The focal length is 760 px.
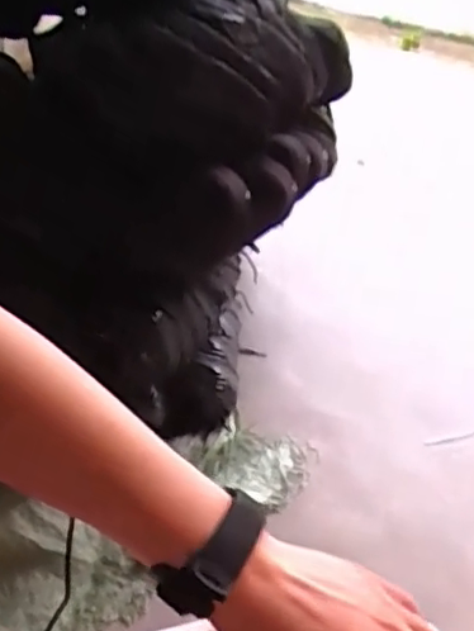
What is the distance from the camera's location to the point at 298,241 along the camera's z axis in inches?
59.76

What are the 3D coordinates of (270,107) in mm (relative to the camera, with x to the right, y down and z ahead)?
(37, -230, 848)

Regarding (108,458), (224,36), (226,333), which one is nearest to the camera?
(108,458)

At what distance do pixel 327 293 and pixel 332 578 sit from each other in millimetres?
1168

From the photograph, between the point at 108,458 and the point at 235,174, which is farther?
the point at 235,174

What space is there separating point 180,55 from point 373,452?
65.1 centimetres

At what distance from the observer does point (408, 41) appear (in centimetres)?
181.3

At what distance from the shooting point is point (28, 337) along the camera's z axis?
0.369 m

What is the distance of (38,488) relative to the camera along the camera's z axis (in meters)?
0.370

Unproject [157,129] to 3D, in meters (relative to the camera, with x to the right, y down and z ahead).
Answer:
(-0.091, -0.214, 0.875)

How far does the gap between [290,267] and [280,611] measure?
117.6 centimetres

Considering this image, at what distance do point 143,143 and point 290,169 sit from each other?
0.579 ft

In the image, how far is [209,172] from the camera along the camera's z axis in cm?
85.2

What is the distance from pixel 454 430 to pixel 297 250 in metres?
0.502

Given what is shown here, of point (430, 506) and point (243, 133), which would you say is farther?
point (430, 506)

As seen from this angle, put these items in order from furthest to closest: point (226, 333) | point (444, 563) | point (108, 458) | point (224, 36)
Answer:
point (226, 333)
point (444, 563)
point (224, 36)
point (108, 458)

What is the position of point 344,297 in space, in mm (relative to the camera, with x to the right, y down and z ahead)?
(216, -37, 1552)

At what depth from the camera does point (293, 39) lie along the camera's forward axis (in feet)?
2.779

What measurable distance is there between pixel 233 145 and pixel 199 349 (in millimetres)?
316

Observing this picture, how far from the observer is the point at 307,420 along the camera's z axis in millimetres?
1185

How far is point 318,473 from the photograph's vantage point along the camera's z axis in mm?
1107

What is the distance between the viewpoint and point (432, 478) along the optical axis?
1.123 m

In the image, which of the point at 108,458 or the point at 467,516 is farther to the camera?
the point at 467,516
